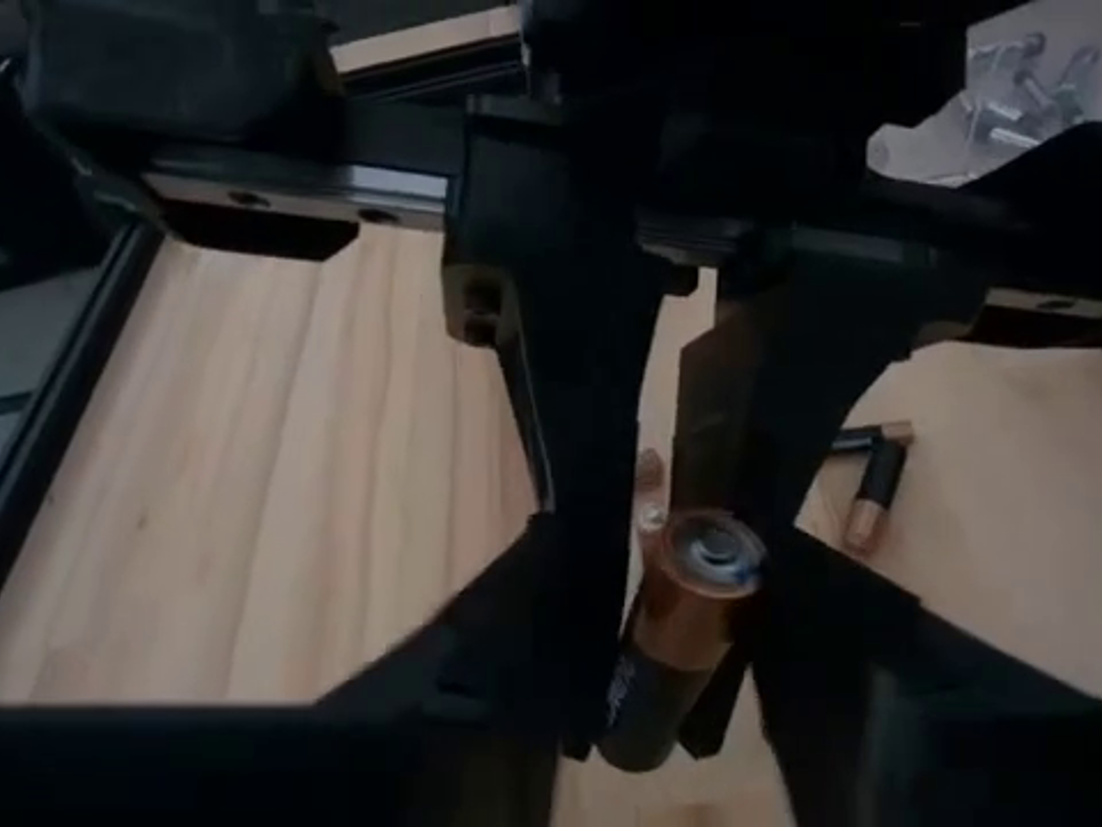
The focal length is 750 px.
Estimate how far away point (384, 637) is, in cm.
30.1
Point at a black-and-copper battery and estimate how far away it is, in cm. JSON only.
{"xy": [703, 550], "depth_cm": 9.6}
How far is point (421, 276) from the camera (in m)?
0.450
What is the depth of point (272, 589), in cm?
32.5
